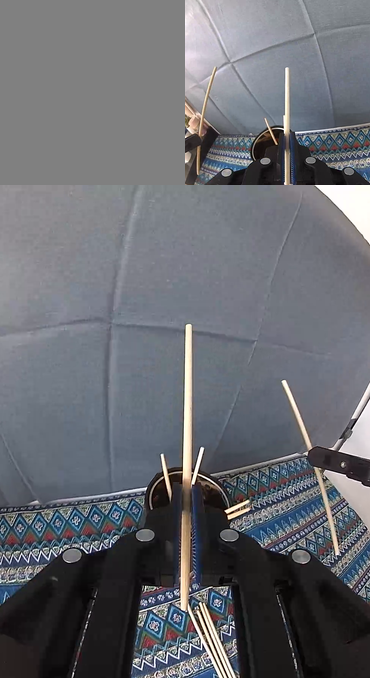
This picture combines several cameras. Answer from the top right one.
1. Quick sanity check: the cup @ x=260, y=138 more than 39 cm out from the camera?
no
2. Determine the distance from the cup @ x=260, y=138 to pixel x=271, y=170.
~22.8 cm
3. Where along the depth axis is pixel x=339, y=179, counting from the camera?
~5.9 cm
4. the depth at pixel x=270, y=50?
~25.9 cm
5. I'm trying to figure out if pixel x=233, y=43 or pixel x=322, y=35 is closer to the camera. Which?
pixel x=322, y=35
